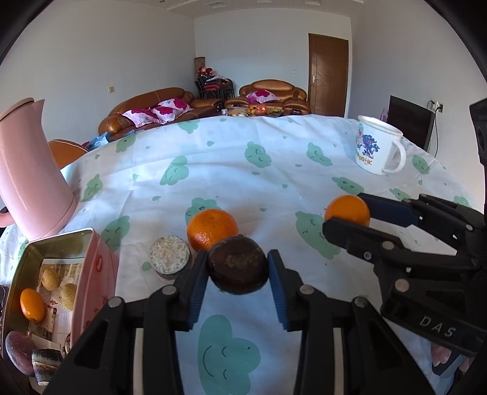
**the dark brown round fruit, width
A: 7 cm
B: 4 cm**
B

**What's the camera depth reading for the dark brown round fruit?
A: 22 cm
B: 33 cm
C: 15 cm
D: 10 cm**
D

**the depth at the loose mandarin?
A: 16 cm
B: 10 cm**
A

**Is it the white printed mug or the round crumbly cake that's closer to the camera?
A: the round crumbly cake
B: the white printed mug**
A

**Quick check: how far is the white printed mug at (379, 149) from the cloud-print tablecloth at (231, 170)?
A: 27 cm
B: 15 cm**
A

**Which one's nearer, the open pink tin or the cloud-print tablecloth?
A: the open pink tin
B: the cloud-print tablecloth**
A

